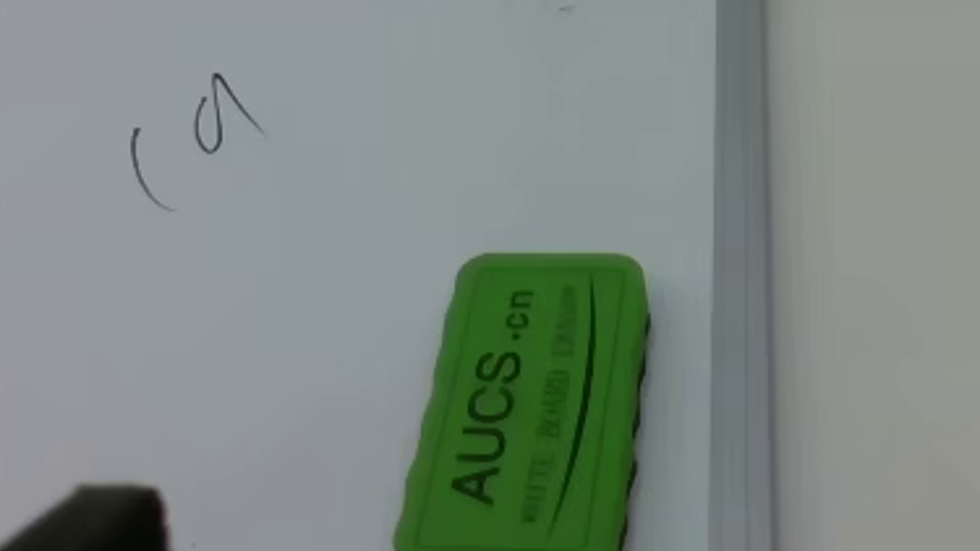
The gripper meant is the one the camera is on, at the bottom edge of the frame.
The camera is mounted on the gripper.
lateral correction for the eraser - left 3.7 centimeters
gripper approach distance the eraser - 25.8 centimeters
